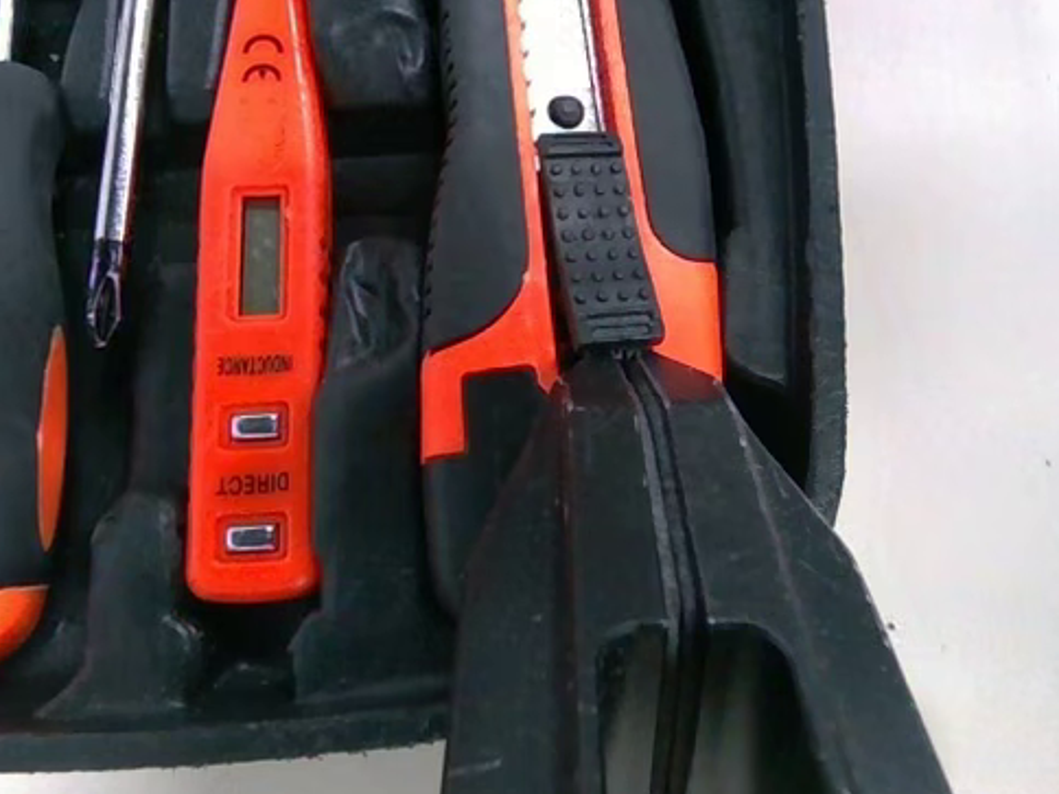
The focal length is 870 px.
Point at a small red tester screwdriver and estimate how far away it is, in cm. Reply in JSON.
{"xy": [265, 191], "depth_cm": 11.5}
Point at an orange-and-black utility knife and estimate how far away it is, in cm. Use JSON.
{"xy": [572, 211], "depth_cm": 10.9}
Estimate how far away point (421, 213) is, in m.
0.124
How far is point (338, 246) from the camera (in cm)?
12.0
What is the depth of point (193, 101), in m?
0.121
